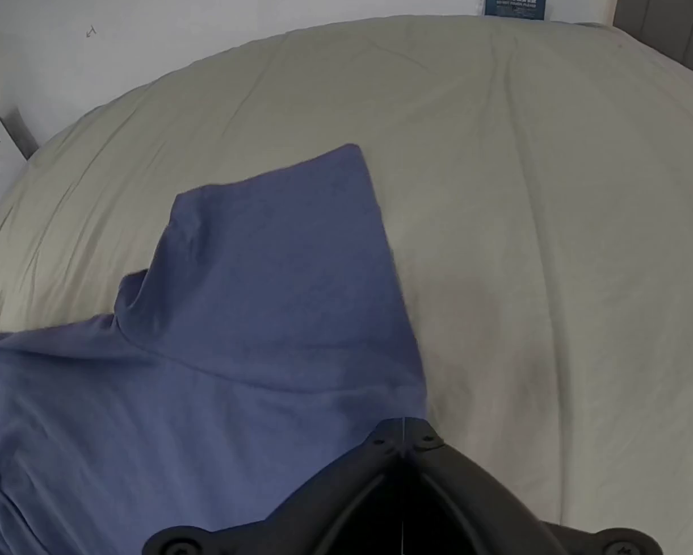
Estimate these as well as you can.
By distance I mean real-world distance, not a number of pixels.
The distance separating the spot at pixel column 415, row 187 and the spot at pixel column 192, row 188 is roughly 21.5 cm.
From the viewpoint of this photo, the spot at pixel column 541, row 316 is 15.7 cm away.
The photo places the spot at pixel column 514, row 491 at a depth of 11.6 cm.
The depth of the spot at pixel column 192, row 188 minus the depth of the spot at pixel column 415, row 187 comes out to 6.5 cm.
Relative to the camera, the spot at pixel column 408, row 251 sits at a depth of 19.9 cm.
From where the picture was taken, the spot at pixel column 431, row 319 is about 17.2 cm away.
